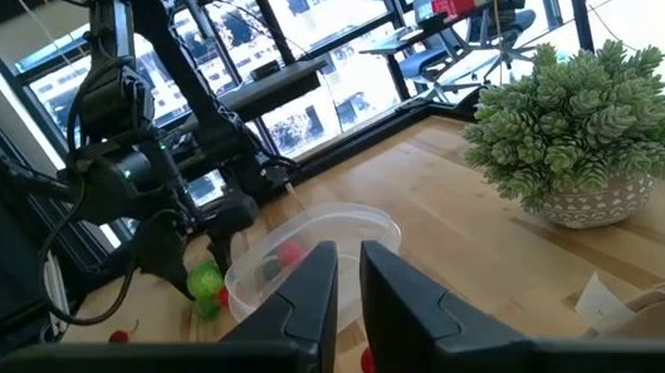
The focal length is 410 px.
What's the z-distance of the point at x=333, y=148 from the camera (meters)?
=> 0.834 m.
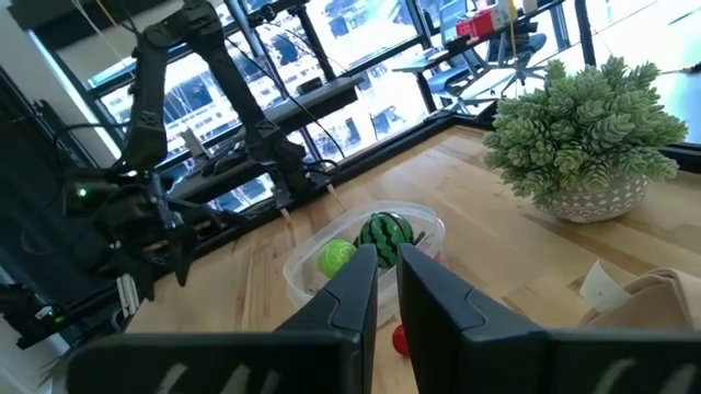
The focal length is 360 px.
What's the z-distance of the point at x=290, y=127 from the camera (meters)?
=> 1.212 m.
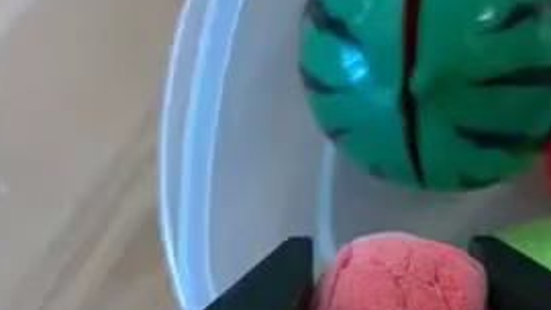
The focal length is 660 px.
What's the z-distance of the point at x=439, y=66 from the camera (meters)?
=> 0.135 m.
